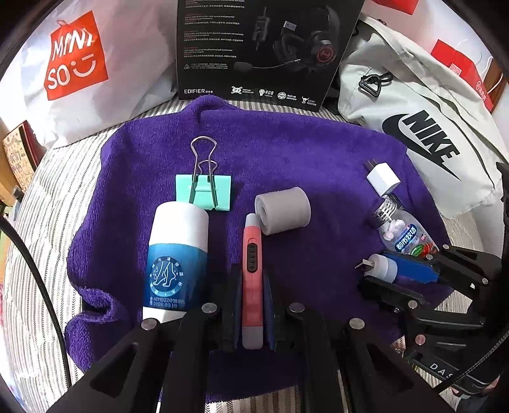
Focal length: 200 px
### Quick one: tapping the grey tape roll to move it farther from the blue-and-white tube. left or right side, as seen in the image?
Left

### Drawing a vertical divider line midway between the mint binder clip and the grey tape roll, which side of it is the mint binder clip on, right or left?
Left

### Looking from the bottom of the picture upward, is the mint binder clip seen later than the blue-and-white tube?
Yes

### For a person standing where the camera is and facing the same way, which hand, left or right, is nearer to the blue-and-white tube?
Left

